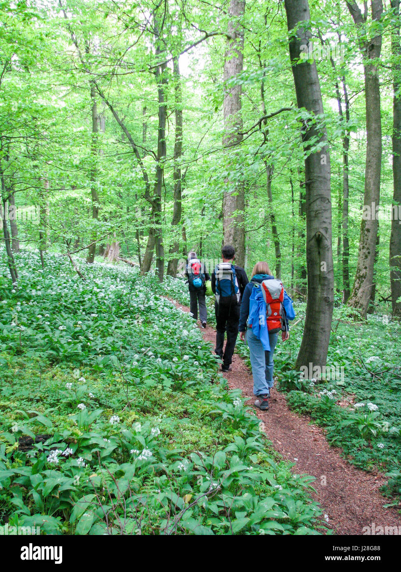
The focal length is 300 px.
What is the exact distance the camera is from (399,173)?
11.1 metres

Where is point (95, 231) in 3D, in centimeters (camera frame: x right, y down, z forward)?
(-352, -183, 1011)

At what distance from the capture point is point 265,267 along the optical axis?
16.0ft

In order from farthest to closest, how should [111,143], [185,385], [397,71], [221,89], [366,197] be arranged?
[111,143]
[366,197]
[397,71]
[221,89]
[185,385]

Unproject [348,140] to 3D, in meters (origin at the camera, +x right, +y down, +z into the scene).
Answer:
(7.29, -7.21, 14.91)

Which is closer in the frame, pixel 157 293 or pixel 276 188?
pixel 157 293

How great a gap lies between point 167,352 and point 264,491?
329cm

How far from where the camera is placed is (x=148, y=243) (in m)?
14.6

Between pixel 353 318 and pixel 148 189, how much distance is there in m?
9.90

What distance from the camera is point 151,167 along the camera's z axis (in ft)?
38.1

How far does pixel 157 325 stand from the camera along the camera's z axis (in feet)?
23.4

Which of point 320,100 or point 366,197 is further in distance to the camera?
point 366,197

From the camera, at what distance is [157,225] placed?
12.9 meters

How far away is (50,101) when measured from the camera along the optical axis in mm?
8711

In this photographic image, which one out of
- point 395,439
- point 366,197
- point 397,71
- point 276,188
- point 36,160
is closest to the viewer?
point 395,439

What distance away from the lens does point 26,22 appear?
6.04 meters

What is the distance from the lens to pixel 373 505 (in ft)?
9.67

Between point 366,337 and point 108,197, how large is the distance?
9.32 metres

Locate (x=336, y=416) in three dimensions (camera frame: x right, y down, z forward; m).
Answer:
(1.91, 1.84, 4.25)

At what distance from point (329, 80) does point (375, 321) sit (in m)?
8.57

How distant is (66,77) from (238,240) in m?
7.07

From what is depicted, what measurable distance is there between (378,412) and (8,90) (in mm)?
9211

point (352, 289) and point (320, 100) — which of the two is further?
point (352, 289)
